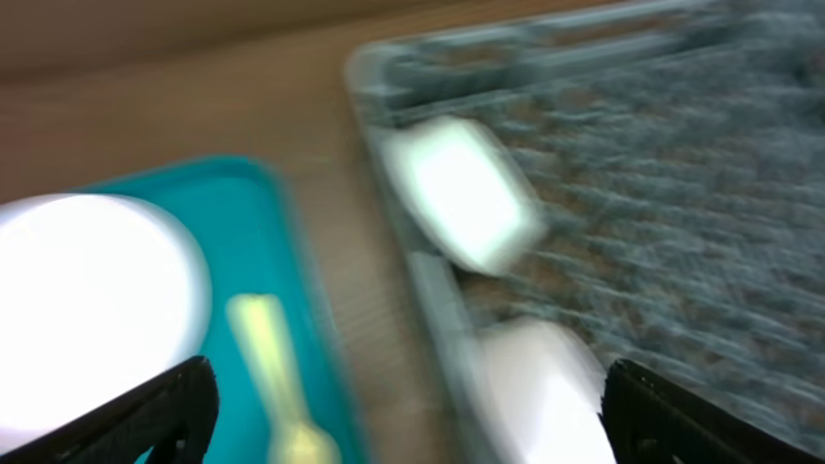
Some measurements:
> Q: in the tool frame, how should the end effector translate to align with the spoon near [302, 445]?
Correction is 0.079 meters left and 0.197 meters down.
> what's the forward distance to the spoon near [302, 445] from the fingertips along the gripper's pointing direction
Still 0.138 meters.
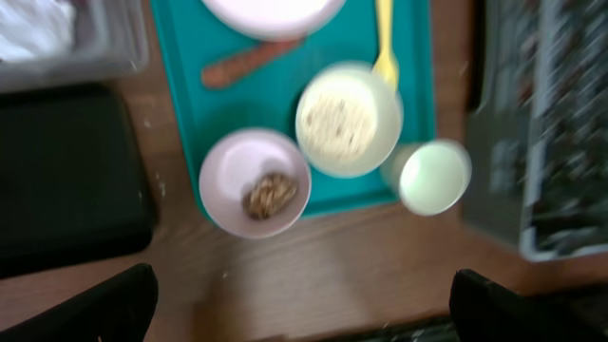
> Q: in the tool frame, how should the end effector translate to align with the yellow spoon near [387, 66]?
Correction is 0.097 meters right and 0.024 meters up.
> what's the forward distance to the yellow spoon near [387, 66] from the fingertips along the gripper's pointing direction
Still 0.310 meters.
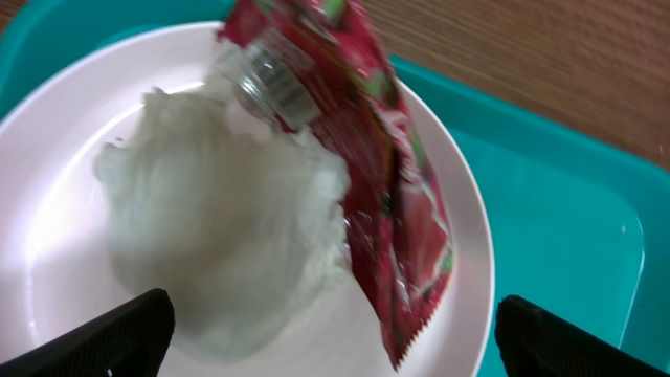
> what's the forward distance to the teal tray near [578, 197] from the fingertips along the gripper's pointing direction
Still 0.080 meters.
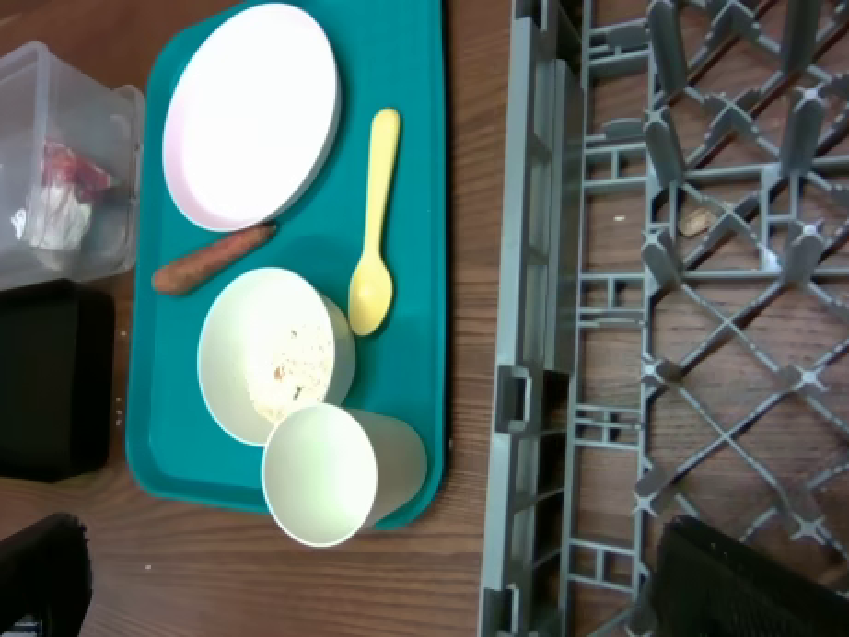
> what's the forward distance to the dish rack near [573, 431] from the fingertips along the gripper's pointing direction
Still 0.195 meters.
